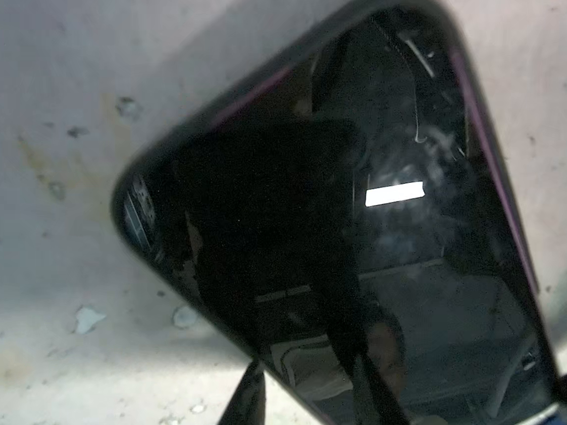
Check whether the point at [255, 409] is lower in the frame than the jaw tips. Yes.
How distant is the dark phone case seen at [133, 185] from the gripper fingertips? I'd put it at 2.6in.
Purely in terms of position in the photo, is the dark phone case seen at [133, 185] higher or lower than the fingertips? In the photo, the dark phone case seen at [133, 185] appears higher than the fingertips.
